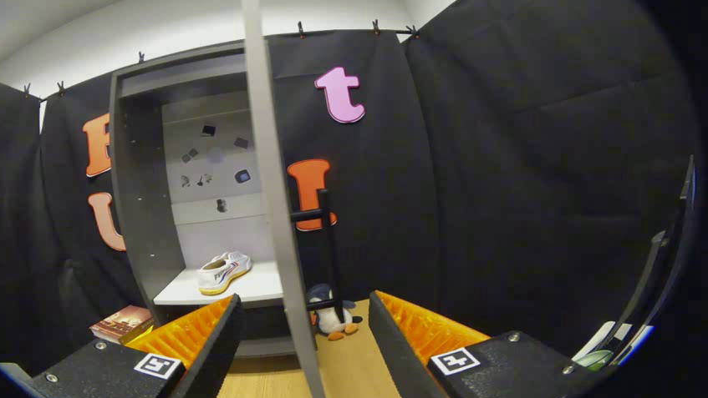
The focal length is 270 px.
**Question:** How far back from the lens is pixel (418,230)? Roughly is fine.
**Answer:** Roughly 41 inches

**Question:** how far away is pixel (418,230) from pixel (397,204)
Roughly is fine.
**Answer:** Roughly 6 inches

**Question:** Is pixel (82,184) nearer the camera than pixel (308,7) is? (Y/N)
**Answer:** Y

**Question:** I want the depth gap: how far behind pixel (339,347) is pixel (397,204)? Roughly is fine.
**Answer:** Roughly 14 inches

